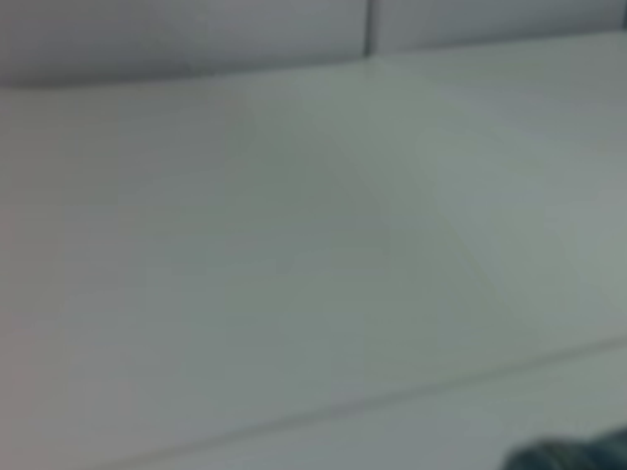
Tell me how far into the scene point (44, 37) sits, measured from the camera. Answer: 921 mm
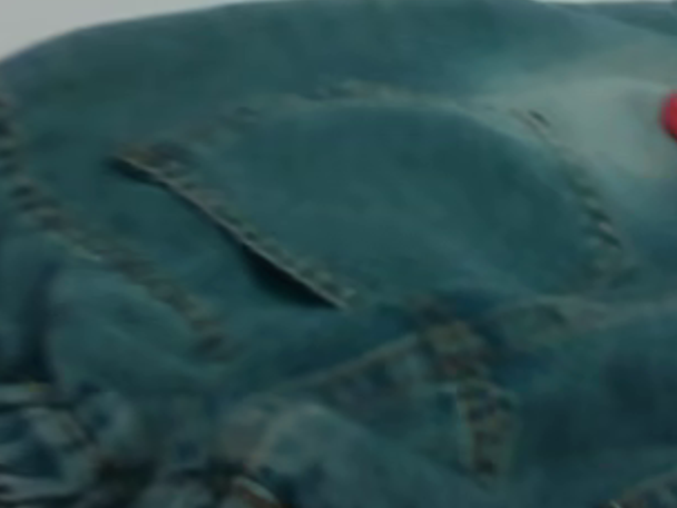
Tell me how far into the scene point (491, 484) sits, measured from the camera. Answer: 305 mm
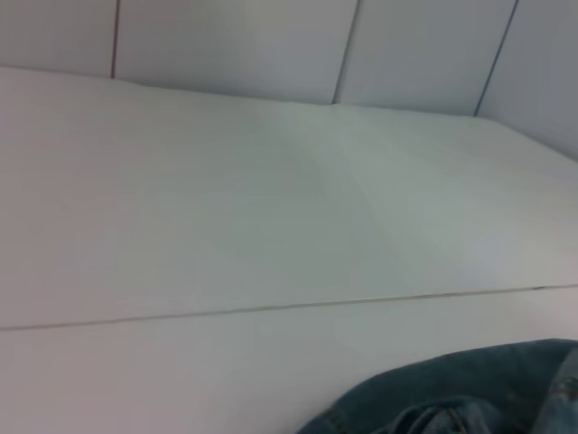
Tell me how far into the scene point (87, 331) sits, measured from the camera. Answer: 354 mm
